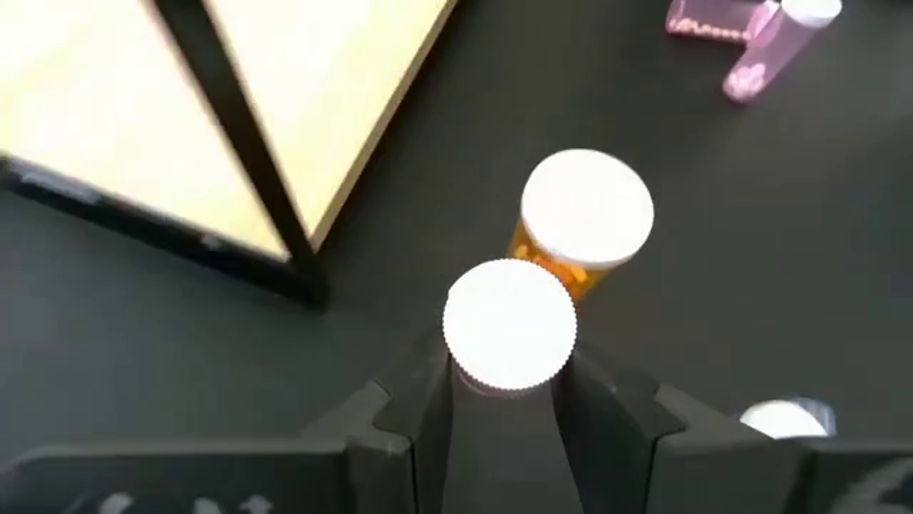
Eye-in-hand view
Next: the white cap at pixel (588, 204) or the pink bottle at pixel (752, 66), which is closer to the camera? white cap
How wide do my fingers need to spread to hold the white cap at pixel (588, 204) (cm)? 4.5
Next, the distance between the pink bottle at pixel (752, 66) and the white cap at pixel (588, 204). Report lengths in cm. 18.9
